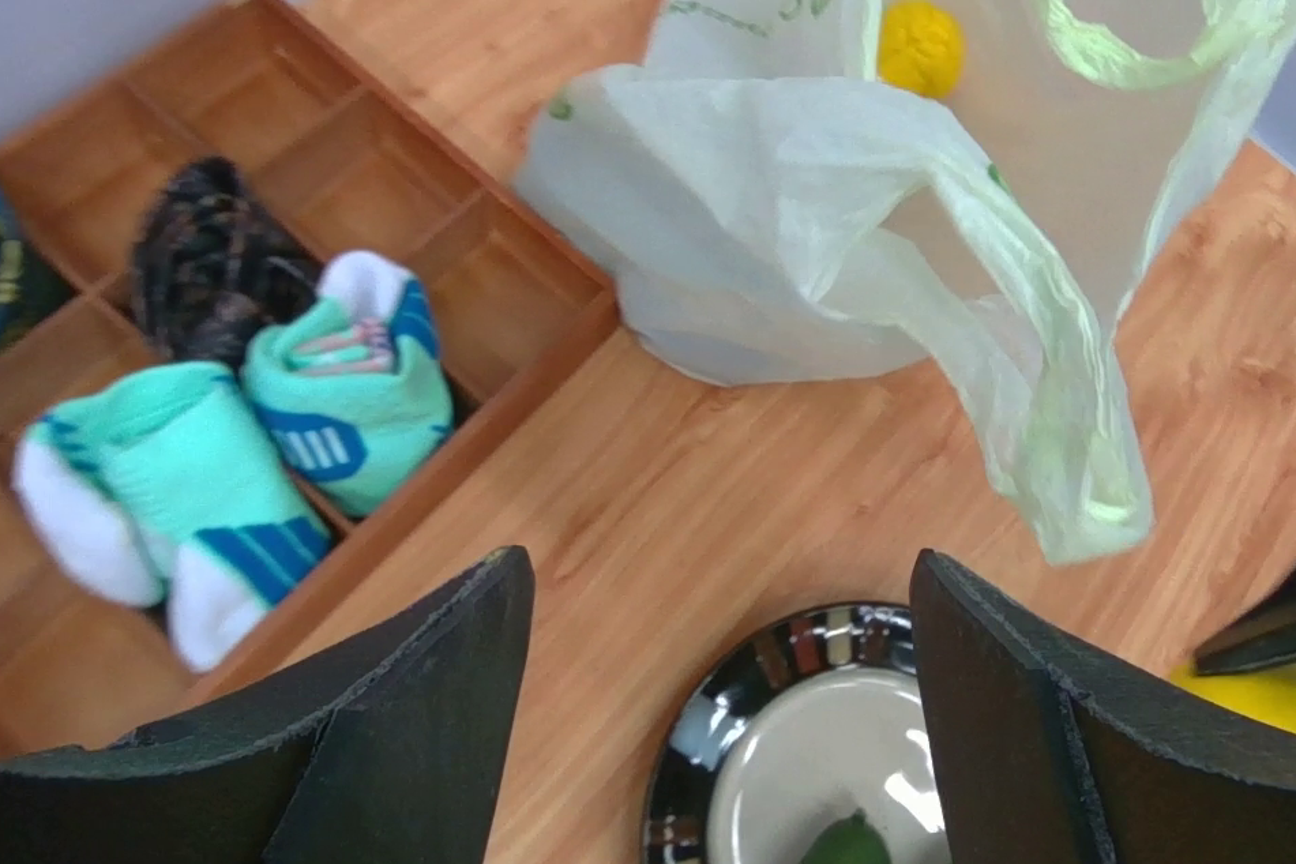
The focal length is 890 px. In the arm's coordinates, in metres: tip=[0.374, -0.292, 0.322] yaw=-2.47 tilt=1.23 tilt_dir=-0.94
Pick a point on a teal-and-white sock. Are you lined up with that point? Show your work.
Teal-and-white sock: at (359, 425)
Where the gripper would land if lowered straight down: (637, 716)
Offset right in the picture: about -0.132 m
Offset up in the picture: about 0.117 m
Picture right, in the arm's axes = (cos(yaw), sin(yaw)) = (cos(-2.47), sin(-2.47)) = (-0.783, -0.622)
Picture up, in the arm's axes = (-sin(yaw), cos(yaw)) = (0.622, -0.783)
Move = offset right * picture right + offset up * picture up = -0.132 * (-0.783, -0.622) + 0.117 * (0.622, -0.783) = (0.176, -0.010) m
New position = tip + move = (0.374, -0.292) + (0.176, -0.010) = (0.550, -0.302) m
Distance to move = sqrt(0.176^2 + (-0.010)^2) = 0.176 m
Lined up (within 0.02 m)? 0.176 >= 0.02, so no
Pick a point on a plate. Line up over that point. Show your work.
Plate: at (800, 746)
Where the gripper would land if lowered straight down: (637, 716)
Offset right in the picture: about 0.081 m
Offset up in the picture: about -0.012 m
Picture right, in the arm's axes = (cos(yaw), sin(yaw)) = (cos(-2.47), sin(-2.47)) = (-0.783, -0.622)
Picture up, in the arm's axes = (-sin(yaw), cos(yaw)) = (0.622, -0.783)
Move = offset right * picture right + offset up * picture up = 0.081 * (-0.783, -0.622) + (-0.012) * (0.622, -0.783) = (-0.071, -0.041) m
New position = tip + move = (0.374, -0.292) + (-0.071, -0.041) = (0.303, -0.333) m
Distance to move = sqrt((-0.071)^2 + (-0.041)^2) = 0.082 m
Lined up already (within 0.02 m)? 0.082 >= 0.02, so no
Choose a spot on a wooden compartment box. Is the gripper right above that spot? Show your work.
Wooden compartment box: at (0, 667)
Where the gripper would land if lowered straight down: (637, 716)
Offset right in the picture: about -0.283 m
Offset up in the picture: about 0.012 m
Picture right, in the arm's axes = (cos(yaw), sin(yaw)) = (cos(-2.47), sin(-2.47)) = (-0.783, -0.622)
Picture up, in the arm's axes = (-sin(yaw), cos(yaw)) = (0.622, -0.783)
Move = offset right * picture right + offset up * picture up = -0.283 * (-0.783, -0.622) + 0.012 * (0.622, -0.783) = (0.229, 0.167) m
New position = tip + move = (0.374, -0.292) + (0.229, 0.167) = (0.603, -0.125) m
Distance to move = sqrt(0.229^2 + 0.167^2) = 0.283 m
Lined up (within 0.02 m)? 0.283 >= 0.02, so no
